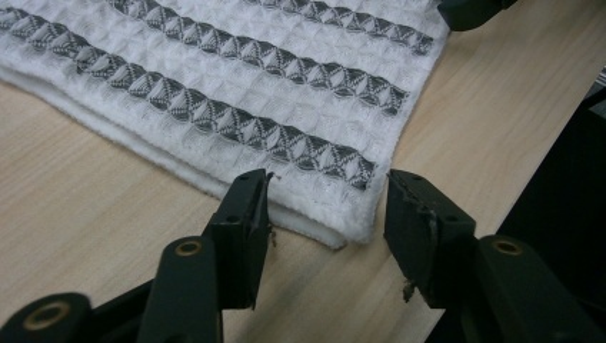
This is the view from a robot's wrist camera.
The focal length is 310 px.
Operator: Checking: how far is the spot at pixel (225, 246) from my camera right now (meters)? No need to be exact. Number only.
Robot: 0.07
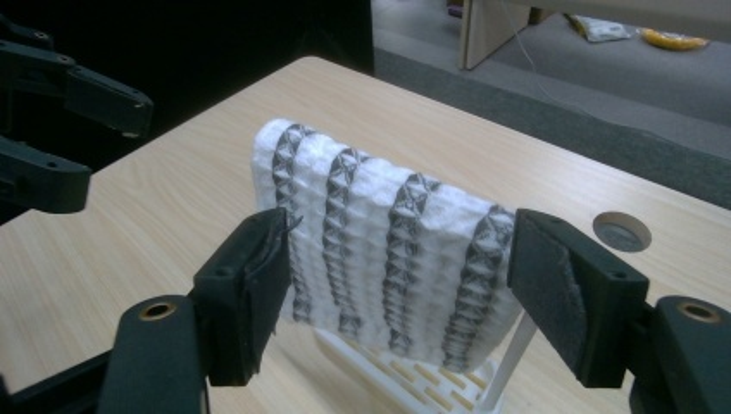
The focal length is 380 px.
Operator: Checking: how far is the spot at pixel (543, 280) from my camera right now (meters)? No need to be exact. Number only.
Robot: 0.09
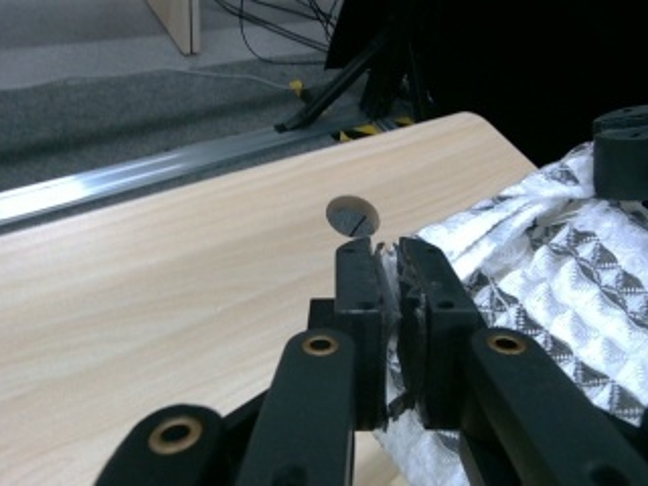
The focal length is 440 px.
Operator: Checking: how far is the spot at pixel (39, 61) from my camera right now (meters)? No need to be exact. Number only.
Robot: 1.32
